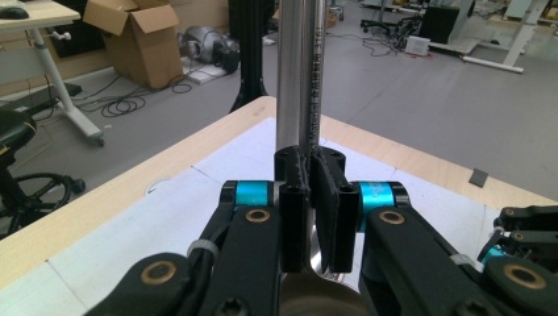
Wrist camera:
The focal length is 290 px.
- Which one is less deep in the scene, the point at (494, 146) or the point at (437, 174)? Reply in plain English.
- Of the point at (437, 174) and the point at (494, 146), the one nearer the lens is the point at (437, 174).
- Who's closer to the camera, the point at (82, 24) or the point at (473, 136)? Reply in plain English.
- Between the point at (473, 136) and the point at (82, 24), the nearer to the camera turns out to be the point at (473, 136).
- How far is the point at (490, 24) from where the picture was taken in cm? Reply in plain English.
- Looking through the camera, the point at (490, 24) is about 384 cm away.
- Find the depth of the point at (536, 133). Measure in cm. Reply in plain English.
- The point at (536, 133) appears at a camera distance of 179 cm.
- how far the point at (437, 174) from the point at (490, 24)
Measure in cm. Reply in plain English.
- The distance from the point at (437, 174) to the point at (490, 24) is 464 cm.
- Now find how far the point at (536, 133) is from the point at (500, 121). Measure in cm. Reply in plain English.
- The Euclidean distance from the point at (500, 121) to the point at (536, 133) measures 20 cm.
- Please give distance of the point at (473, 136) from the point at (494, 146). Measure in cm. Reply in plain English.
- From the point at (473, 136) to the point at (494, 146) it is 13 cm.
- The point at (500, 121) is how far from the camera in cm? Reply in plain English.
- The point at (500, 121) is at a depth of 190 cm.
